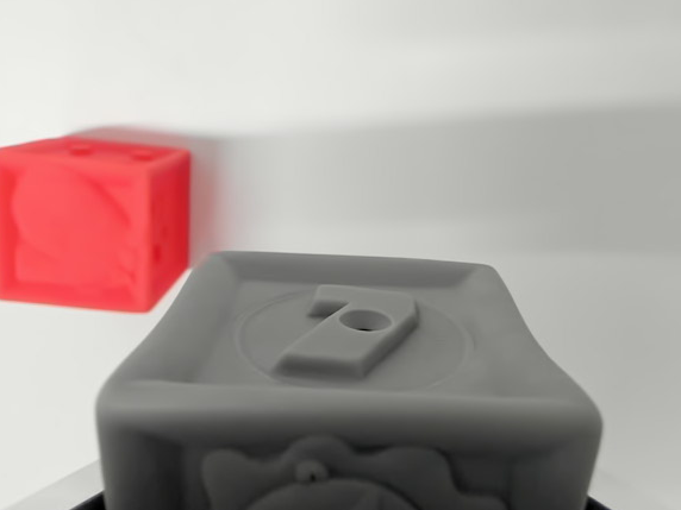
[request] Check whether pixel (x=88, y=383) lies at a greater depth than pixel (x=528, y=49).
(a) No
(b) Yes
[reply] b
[request] Tell me the distance from the camera to pixel (x=657, y=226).
(a) 25.6 centimeters
(b) 36.1 centimeters
(c) 51.0 centimeters
[reply] a
[request] is the camera less than 62 centimeters away from pixel (x=561, y=200)
(a) No
(b) Yes
[reply] b
[request] Which of these two is further from the camera: pixel (x=150, y=495), pixel (x=356, y=62)?
(a) pixel (x=356, y=62)
(b) pixel (x=150, y=495)
[reply] a
